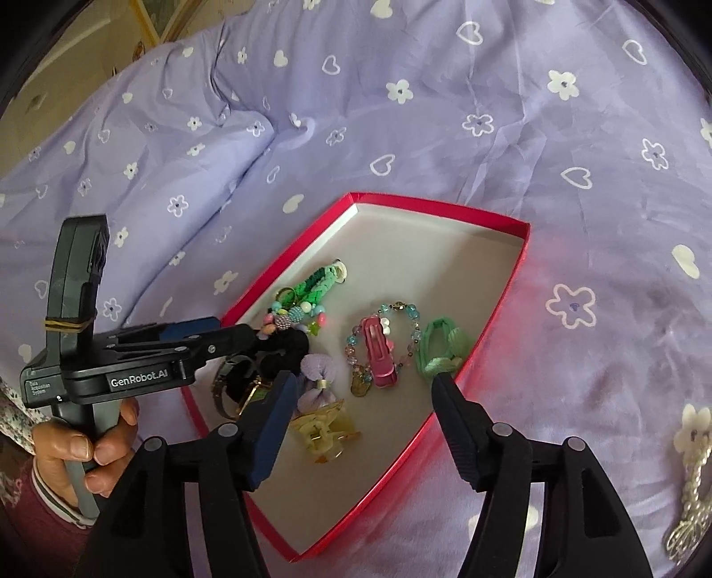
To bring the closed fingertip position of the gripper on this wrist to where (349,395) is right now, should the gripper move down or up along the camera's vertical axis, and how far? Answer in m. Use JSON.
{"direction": "down", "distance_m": 0.026}

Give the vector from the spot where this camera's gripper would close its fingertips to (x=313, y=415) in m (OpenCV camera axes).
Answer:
(-0.029, 0.029, 0.025)

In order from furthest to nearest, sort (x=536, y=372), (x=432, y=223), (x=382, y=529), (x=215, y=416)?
(x=432, y=223)
(x=215, y=416)
(x=536, y=372)
(x=382, y=529)

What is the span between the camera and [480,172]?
25.6 cm

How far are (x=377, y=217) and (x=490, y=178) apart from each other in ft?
0.44

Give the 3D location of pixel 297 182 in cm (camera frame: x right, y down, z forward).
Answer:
(-10.1, -19.8, 40.5)

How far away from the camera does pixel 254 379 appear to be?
0.20m

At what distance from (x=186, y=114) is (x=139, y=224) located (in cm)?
39.4

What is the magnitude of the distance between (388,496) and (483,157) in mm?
334

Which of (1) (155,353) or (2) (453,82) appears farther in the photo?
(2) (453,82)

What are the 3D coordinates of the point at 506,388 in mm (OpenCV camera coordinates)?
(88, 50, 143)

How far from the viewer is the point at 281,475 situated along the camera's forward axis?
0.16 meters

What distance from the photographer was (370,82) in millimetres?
330

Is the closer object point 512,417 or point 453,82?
point 512,417

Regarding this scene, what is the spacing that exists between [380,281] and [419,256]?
4.3 cm

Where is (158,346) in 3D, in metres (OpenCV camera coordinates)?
(-0.116, 0.024, 0.126)

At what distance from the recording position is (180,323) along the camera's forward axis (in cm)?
20.1

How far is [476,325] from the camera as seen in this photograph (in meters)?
0.18

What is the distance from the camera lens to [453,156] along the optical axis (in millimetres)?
282

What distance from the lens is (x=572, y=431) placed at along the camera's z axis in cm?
10.8

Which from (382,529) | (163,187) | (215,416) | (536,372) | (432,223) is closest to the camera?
(382,529)

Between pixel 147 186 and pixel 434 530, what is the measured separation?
2.285ft

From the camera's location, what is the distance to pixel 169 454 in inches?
2.38

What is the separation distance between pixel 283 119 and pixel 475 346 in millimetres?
587

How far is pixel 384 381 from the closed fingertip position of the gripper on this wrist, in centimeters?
4.3

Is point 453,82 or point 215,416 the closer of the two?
point 215,416

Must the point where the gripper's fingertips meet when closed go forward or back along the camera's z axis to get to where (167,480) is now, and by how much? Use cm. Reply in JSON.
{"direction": "back", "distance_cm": 7.9}
